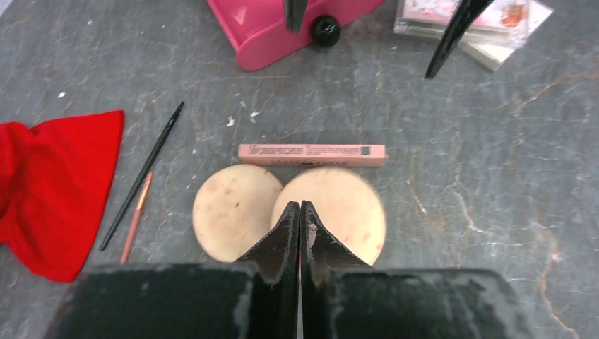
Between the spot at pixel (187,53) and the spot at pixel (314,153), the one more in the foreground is the spot at pixel (314,153).
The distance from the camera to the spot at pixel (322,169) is 24.5 centimeters.
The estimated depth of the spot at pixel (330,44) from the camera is 29.8 centimeters.
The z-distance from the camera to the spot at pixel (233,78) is 32.1 centimeters.
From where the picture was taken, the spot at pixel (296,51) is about 32.3 centimeters away.
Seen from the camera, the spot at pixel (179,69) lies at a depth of 33.2 centimeters.
